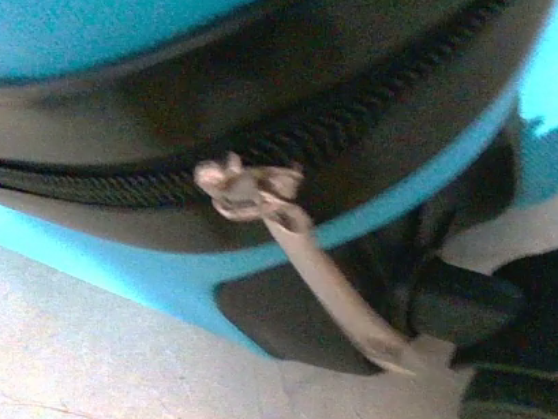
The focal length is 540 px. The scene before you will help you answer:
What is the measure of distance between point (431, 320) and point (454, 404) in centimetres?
5.6

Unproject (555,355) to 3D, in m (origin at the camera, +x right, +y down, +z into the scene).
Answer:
(0.053, 0.028, 0.100)

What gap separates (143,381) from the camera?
0.657 ft

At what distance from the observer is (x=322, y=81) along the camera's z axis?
0.213ft

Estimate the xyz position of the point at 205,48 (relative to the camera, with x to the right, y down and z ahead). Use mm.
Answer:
(-8, -18, 61)

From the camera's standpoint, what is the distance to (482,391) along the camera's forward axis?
107mm

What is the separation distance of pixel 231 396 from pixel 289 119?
14.0 centimetres

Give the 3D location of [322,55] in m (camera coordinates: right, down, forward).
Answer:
(0.005, -0.017, 0.063)

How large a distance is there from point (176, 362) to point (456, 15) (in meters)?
0.17

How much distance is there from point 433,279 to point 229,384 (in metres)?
0.10

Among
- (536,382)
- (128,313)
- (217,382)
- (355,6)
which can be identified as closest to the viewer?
(355,6)

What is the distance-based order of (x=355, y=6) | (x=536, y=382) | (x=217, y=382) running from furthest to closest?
(x=217, y=382) > (x=536, y=382) > (x=355, y=6)

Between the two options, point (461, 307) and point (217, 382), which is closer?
point (461, 307)

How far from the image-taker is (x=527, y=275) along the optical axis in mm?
119

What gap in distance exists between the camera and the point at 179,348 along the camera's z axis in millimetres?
204

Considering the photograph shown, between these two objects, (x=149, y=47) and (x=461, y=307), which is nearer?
(x=149, y=47)

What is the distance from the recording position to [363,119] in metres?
0.07

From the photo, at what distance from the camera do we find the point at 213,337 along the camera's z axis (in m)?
0.20

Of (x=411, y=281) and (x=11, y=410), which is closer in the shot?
(x=411, y=281)

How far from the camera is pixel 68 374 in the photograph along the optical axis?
0.21 meters

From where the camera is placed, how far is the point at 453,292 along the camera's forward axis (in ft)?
0.37

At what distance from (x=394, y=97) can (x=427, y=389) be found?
0.399 ft

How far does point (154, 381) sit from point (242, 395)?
0.124 ft
